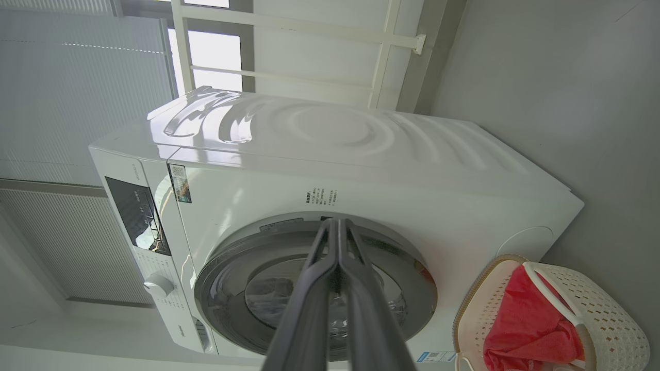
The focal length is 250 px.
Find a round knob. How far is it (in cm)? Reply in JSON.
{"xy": [159, 286], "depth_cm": 52.5}
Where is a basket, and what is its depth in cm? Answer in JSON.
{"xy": [583, 294], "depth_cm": 34.1}
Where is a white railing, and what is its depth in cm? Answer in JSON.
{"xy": [404, 43], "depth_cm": 100.0}
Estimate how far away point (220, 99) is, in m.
0.636
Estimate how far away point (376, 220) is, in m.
0.421
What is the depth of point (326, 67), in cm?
111.1
